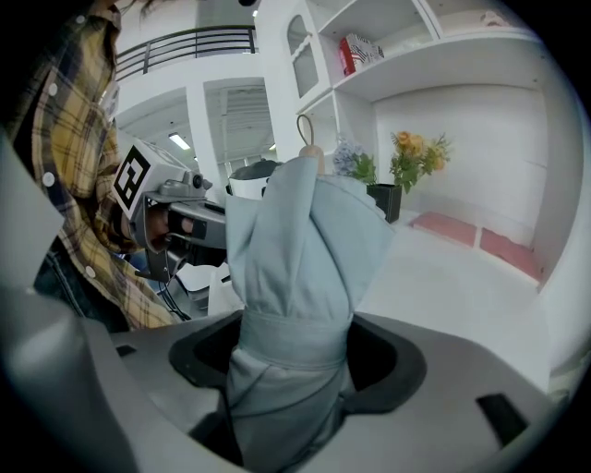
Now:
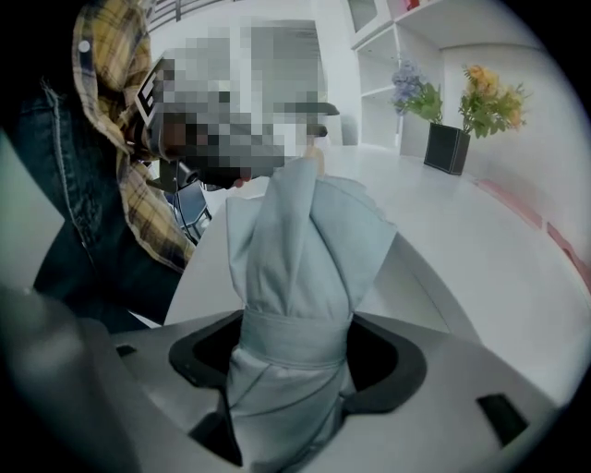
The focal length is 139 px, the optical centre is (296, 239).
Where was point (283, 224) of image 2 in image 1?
moved
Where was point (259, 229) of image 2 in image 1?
moved
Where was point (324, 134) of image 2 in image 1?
hidden
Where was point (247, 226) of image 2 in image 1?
moved
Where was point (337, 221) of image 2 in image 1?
moved
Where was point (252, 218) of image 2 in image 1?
moved
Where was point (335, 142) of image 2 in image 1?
hidden
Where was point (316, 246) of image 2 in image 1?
moved
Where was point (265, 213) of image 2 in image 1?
moved
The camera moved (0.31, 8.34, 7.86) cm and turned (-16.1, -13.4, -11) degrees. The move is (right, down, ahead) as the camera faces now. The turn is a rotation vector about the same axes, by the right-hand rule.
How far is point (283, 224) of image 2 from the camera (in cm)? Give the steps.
In image 1: it moved, so can't triangulate
Depth ≈ 7.2 cm
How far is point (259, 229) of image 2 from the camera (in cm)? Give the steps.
In image 1: it moved, so can't triangulate
Depth ≈ 7.9 cm
